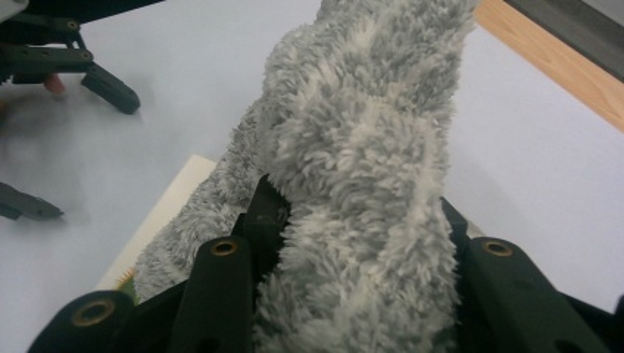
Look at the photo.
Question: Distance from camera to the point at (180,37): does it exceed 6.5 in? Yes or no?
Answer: yes

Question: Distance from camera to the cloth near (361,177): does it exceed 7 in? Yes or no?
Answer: no

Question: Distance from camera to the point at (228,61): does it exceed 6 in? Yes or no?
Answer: yes

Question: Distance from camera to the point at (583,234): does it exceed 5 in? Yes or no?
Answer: yes

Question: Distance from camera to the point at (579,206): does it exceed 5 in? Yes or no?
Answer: yes

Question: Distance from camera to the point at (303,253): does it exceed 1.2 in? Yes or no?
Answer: yes

